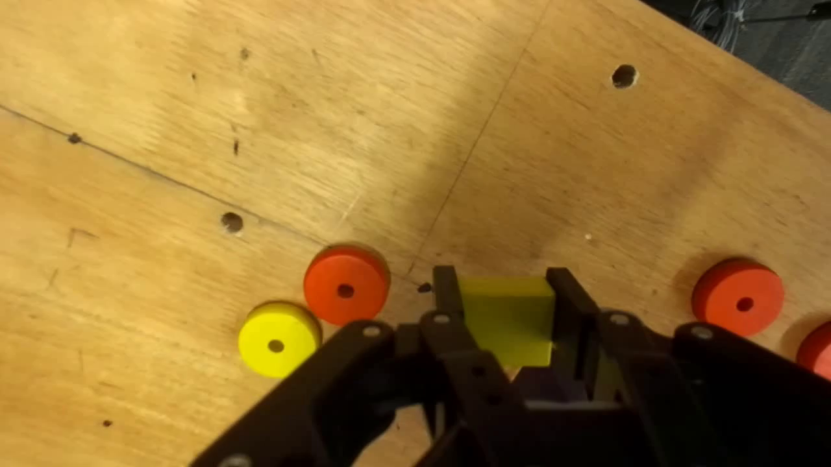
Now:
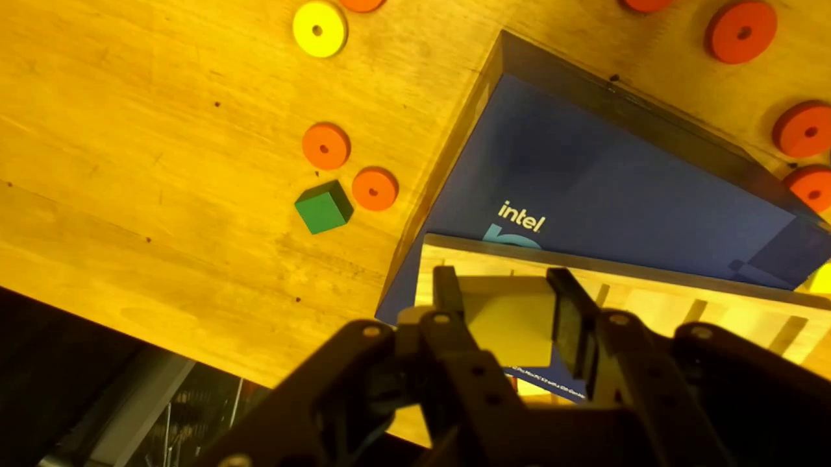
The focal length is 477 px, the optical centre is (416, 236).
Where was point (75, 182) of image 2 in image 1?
out of view
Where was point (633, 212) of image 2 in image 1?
out of view
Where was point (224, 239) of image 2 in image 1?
out of view
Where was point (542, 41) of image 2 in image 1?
hidden
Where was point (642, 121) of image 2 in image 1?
out of view
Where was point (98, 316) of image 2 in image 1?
out of view
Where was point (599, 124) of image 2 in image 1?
out of view
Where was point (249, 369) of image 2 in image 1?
out of view
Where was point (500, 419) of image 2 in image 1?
on the gripper
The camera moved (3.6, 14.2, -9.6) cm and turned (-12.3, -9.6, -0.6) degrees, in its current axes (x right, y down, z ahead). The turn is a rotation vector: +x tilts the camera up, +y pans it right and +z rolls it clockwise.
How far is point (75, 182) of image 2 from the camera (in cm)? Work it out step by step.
In image 1: out of view, so can't triangulate
Depth ≈ 43.2 cm
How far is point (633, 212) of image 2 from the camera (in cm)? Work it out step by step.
In image 1: out of view, so can't triangulate
Depth ≈ 24.0 cm
